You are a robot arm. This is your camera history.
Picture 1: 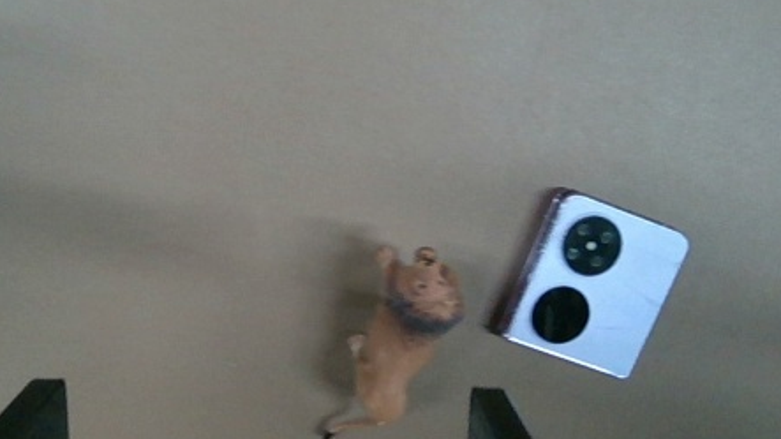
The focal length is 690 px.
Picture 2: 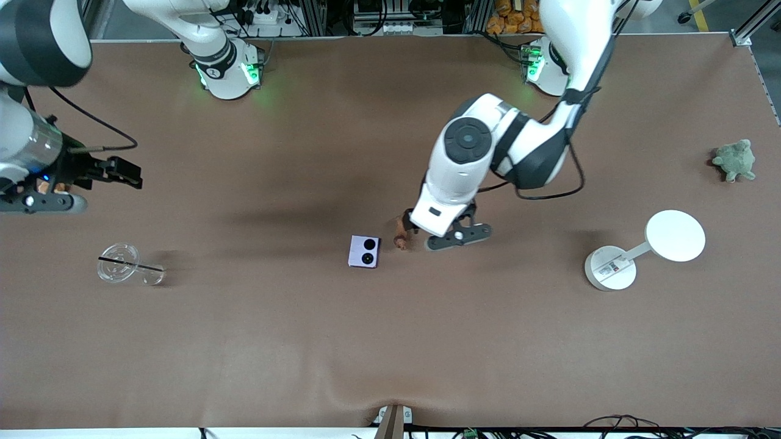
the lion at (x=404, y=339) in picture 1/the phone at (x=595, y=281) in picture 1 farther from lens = the phone
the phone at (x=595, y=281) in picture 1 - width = 7.6 centimeters
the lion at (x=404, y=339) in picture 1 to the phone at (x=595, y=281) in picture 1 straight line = 11.6 centimeters
